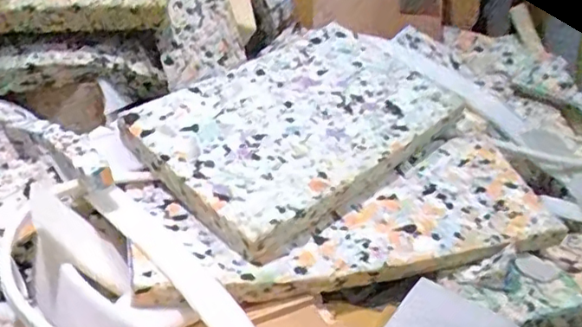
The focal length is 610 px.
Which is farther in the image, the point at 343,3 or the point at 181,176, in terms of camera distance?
the point at 343,3

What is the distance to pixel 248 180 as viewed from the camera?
0.762 m

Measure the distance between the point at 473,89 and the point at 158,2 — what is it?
53.9 centimetres

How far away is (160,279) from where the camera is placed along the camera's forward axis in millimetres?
658

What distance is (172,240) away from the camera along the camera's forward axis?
0.729 meters

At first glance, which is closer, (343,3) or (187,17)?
(187,17)

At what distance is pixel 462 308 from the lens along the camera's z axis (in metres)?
0.725

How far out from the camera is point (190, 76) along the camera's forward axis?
1.026m

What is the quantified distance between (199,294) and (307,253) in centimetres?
14.6

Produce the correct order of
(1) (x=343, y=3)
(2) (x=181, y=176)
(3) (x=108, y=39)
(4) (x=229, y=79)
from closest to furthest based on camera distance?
1. (2) (x=181, y=176)
2. (4) (x=229, y=79)
3. (3) (x=108, y=39)
4. (1) (x=343, y=3)

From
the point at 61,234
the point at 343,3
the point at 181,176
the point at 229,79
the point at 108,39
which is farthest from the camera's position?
the point at 343,3

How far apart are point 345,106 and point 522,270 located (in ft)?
1.070

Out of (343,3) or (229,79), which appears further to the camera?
(343,3)

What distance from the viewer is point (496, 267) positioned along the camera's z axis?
0.743m

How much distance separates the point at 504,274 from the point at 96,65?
2.342 feet

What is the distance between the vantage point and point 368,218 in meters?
0.795

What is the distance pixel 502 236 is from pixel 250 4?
68.0cm

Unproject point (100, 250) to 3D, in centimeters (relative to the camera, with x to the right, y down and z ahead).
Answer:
(-23.0, 10.5, 73.6)

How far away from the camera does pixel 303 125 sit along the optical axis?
0.853 metres

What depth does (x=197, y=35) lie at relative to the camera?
1053 millimetres

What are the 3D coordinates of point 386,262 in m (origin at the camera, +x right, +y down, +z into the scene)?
(0.115, 0.119, 0.732)

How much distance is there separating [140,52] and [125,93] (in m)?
0.082

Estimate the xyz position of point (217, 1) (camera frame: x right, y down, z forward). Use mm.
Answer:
(-125, -278, 1048)
